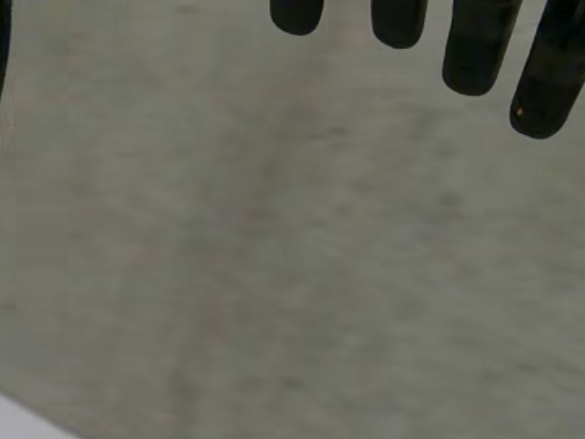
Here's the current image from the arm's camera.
distance from camera to the spot at pixel (150,39)? Use millimeters. Tell me briefly.

The spot at pixel (150,39) sits about 712 millimetres away.

Give me the depth of the spot at pixel (210,21). Use millimeters. Tell me briefly.

Roughly 698 millimetres from the viewpoint.

How far off is the spot at pixel (442,155) from whoever took this picture? Use millimeters. Tell me briefly.

About 635 millimetres from the camera.

What depth does the camera see the spot at pixel (382,181) at? Use millimeters. Tell me briefly.

The spot at pixel (382,181) sits about 646 millimetres away.

Depth estimate for the spot at pixel (255,7), please. Use millimeters. Tell me briefly.

The depth is 687 millimetres.

